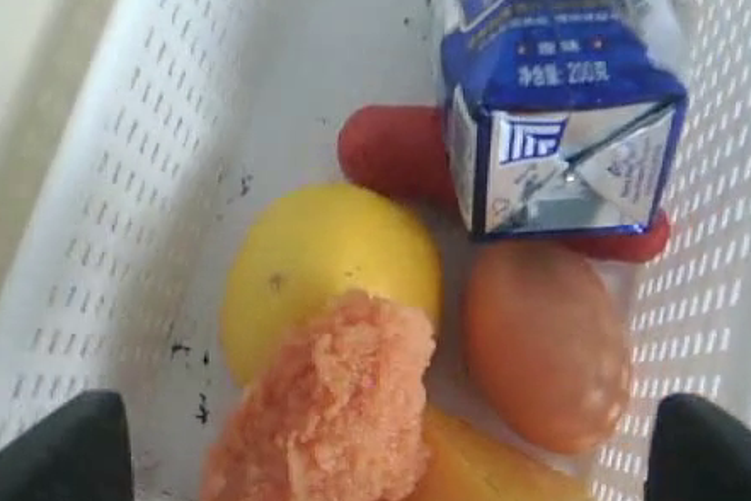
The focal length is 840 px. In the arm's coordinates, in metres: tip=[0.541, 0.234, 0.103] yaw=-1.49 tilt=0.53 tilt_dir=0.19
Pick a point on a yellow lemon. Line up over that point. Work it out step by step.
Yellow lemon: at (327, 239)
Where the gripper would land: (405, 424)
Offset right in the image ~ -0.020 m
Offset up in the image ~ 0.041 m
Image right, in the arm's axes = (cos(yaw), sin(yaw)) = (cos(-1.49), sin(-1.49)) = (0.081, -0.997)
Image up, in the arm's axes = (-sin(yaw), cos(yaw)) = (0.997, 0.081)
Move = offset right * image right + offset up * image up = -0.020 * (0.081, -0.997) + 0.041 * (0.997, 0.081) = (0.039, 0.023) m
Goal = tip + move = (0.541, 0.234) + (0.039, 0.023) = (0.580, 0.257) m
Length of the move = sqrt(0.039**2 + 0.023**2) = 0.045 m
Lined up already (within 0.02 m)? 0.045 >= 0.02, so no
